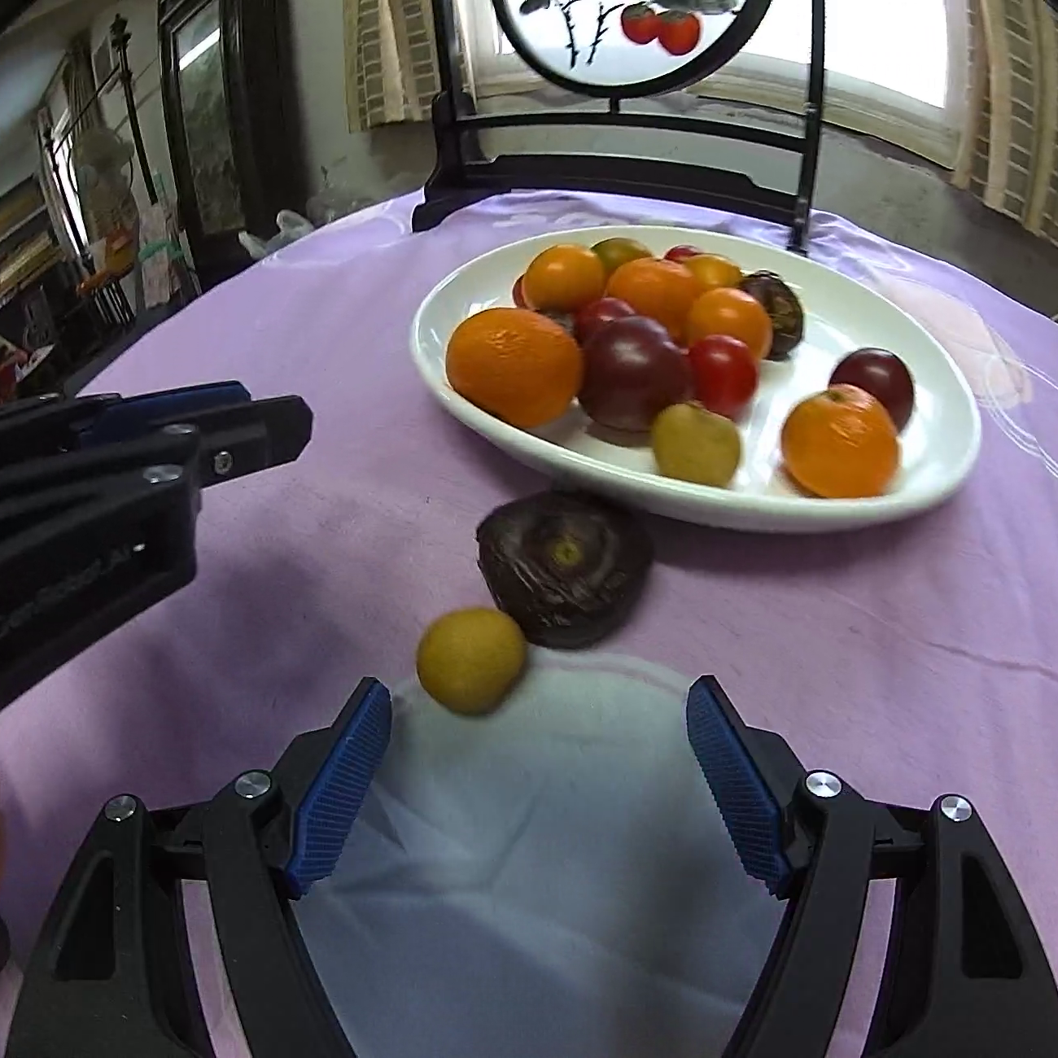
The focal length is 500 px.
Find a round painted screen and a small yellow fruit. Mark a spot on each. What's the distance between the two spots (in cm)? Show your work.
Round painted screen: pixel (620, 163), depth ≈ 34.6 cm
Small yellow fruit: pixel (471, 660), depth ≈ 11.4 cm
Gap in the image plane ≈ 38.6 cm
Depth gap = 34.6 − 11.4 = 23.2 cm
Total distance = √(gap in the image plane² + depth gap²) = √(38.6² + 23.2²) = 45.0 cm
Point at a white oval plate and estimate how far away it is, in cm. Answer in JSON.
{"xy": [946, 481], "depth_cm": 11.7}
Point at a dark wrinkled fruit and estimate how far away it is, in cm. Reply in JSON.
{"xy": [563, 566], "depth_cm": 12.7}
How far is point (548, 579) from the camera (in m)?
0.12
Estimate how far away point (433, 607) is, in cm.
14.4
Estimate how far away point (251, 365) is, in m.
0.25
